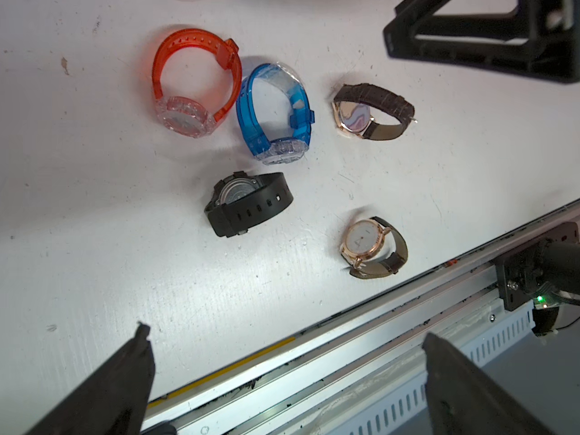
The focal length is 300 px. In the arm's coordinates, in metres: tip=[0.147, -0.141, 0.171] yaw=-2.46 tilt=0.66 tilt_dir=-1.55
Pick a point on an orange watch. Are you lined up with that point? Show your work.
Orange watch: at (184, 120)
Where the gripper would land if it went straight down: (197, 259)
Offset right in the image ≈ -0.014 m
Offset up in the image ≈ 0.097 m
Image right, in the arm's axes = (cos(yaw), sin(yaw)) = (cos(-2.46), sin(-2.46)) = (-0.777, -0.630)
Image up, in the arm's axes = (-sin(yaw), cos(yaw)) = (0.630, -0.777)
Move = offset right · image right + offset up · image up = -0.014 · (-0.777, -0.630) + 0.097 · (0.630, -0.777) = (0.072, -0.067) m
Target = tip + move = (0.147, -0.141) + (0.072, -0.067) = (0.219, -0.208) m
Distance to move = √(0.072² + (-0.067)²) = 0.098 m
Lined up (within 0.02 m)? 0.098 ≥ 0.02, so no
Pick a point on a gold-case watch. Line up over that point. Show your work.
Gold-case watch: at (365, 241)
Where the gripper would land if it went straight down: (197, 259)
Offset right in the image ≈ 0.145 m
Offset up in the image ≈ 0.007 m
Image right, in the arm's axes = (cos(yaw), sin(yaw)) = (cos(-2.46), sin(-2.46)) = (-0.777, -0.630)
Image up, in the arm's axes = (-sin(yaw), cos(yaw)) = (0.630, -0.777)
Move = offset right · image right + offset up · image up = 0.145 · (-0.777, -0.630) + 0.007 · (0.630, -0.777) = (-0.108, -0.097) m
Target = tip + move = (0.147, -0.141) + (-0.108, -0.097) = (0.039, -0.238) m
Distance to move = √((-0.108)² + (-0.097)²) = 0.145 m
Lined up before the move (within 0.02 m)? 0.145 ≥ 0.02, so no
